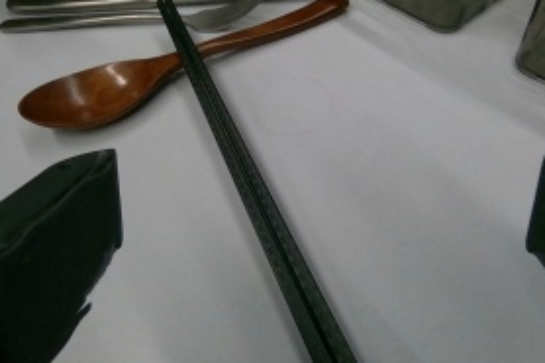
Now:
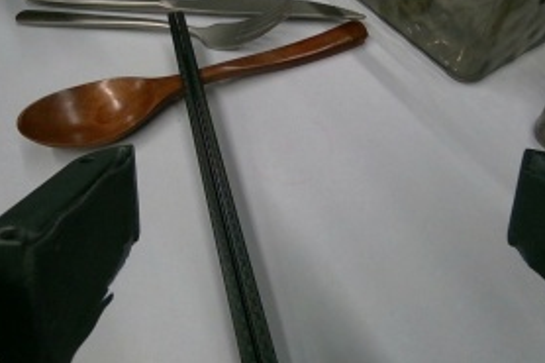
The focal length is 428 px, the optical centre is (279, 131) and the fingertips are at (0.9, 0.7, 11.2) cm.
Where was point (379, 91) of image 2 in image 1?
[368, 48]
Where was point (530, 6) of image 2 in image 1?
out of view
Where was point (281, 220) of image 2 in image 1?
[294, 169]
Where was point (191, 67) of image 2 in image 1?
[187, 44]
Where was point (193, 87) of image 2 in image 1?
[192, 60]
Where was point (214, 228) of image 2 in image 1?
[241, 191]
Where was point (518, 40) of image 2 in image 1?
out of view
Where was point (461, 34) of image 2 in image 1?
out of view
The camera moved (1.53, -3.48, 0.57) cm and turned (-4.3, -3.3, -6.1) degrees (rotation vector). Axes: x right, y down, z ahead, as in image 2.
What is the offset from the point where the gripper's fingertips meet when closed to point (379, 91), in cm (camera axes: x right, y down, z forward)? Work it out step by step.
Match in image 1: (368, 48)
Lens distortion: small
Corrected for the turn = (368, 48) rotated by (4.3, 3.3, 6.1) degrees = (406, 24)
Shift in y = 24 - 91 = -67 px
Pixels from centre = 24 - 131 = -107 px
Depth = (focal length · move down - pixels from centre · move ahead) / shift = (428 · (-3.48) - (-107) · 0.57) / (-67) = (-1489.44 - (-60.99)) / (-67) = -1428.45 / (-67) = 21.3 cm
Right of the camera = (x - centre x) · depth / focal length = (379 - 279) · 21.3 / 428 = 5.0 cm
Down from the camera = (y - centre y) · depth / focal length = (91 - 131) · 21.3 / 428 = -2.0 cm
From the fingertips = (right, down, depth) - fingertips = (5.0, -2.0, 21.3) - (0.9, 0.7, 11.2) = (4.1, -2.7, 10.1) cm
Between the fingers? no
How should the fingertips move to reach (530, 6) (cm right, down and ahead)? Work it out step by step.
Match in image 1: out of view, so can't triangulate
Depth ≈ 18.7 cm
Right of the camera = (x - centre x) · depth / focal length = (530 - 279) · 18.7 / 428 = 11.0 cm
Down from the camera = (y - centre y) · depth / focal length = (6 - 131) · 18.7 / 428 = -5.5 cm
From the fingertips = (right, down, depth) - fingertips = (11.0, -5.5, 18.7) - (0.9, 0.7, 11.2) = (10.1, -6.2, 7.5) cm
Between the fingers? no
